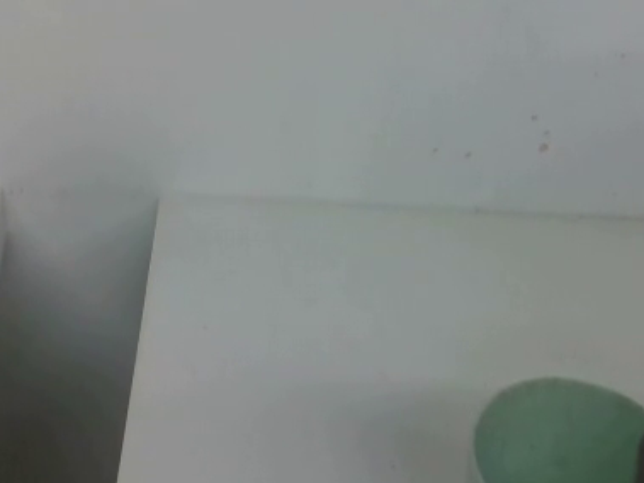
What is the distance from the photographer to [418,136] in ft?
2.032

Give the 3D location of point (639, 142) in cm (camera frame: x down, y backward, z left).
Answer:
(-6.0, -62.5, -19.2)

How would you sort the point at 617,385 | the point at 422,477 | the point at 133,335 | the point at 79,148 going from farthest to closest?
the point at 133,335, the point at 79,148, the point at 617,385, the point at 422,477

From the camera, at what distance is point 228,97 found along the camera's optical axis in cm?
60.0

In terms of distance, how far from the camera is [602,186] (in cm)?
64.4

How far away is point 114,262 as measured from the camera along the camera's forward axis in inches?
26.65

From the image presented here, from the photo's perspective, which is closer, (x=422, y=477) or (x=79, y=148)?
(x=422, y=477)

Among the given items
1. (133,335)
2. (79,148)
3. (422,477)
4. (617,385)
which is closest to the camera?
(422,477)

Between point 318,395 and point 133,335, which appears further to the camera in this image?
point 133,335

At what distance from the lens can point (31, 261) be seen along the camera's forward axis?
2.214ft

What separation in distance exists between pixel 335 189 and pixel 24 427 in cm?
31.6

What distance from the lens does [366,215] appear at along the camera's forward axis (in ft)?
2.146

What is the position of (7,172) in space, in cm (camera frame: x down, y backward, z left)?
(-4.2, -63.1, 19.3)

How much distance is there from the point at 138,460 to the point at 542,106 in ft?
1.019

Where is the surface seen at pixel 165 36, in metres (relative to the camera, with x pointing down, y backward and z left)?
(-0.115, -0.574, 0.087)

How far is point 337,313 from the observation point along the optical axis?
1.879 ft

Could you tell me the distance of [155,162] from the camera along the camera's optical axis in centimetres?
62.8

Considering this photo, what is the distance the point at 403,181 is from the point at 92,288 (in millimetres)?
223

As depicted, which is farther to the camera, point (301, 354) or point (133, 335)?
point (133, 335)

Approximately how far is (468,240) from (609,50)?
14.0 centimetres

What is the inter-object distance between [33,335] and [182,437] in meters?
0.265

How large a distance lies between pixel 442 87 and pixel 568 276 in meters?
0.136

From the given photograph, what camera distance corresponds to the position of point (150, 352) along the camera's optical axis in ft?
1.758
